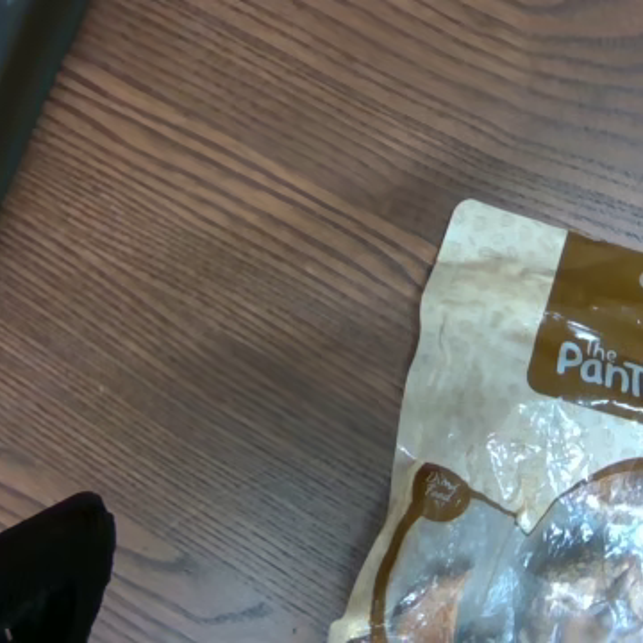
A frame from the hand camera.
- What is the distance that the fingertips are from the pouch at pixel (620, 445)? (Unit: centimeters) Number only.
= 12.3
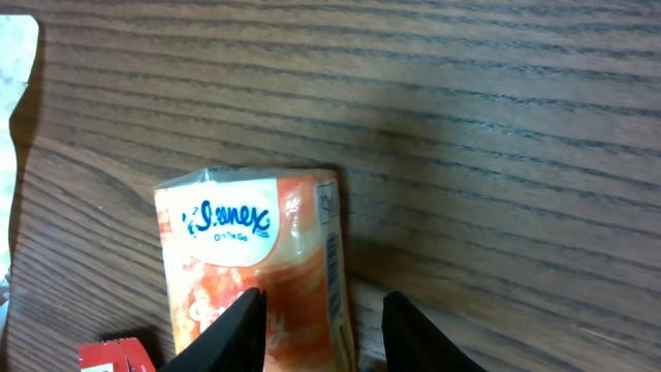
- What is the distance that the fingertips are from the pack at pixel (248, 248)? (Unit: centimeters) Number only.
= 2.8
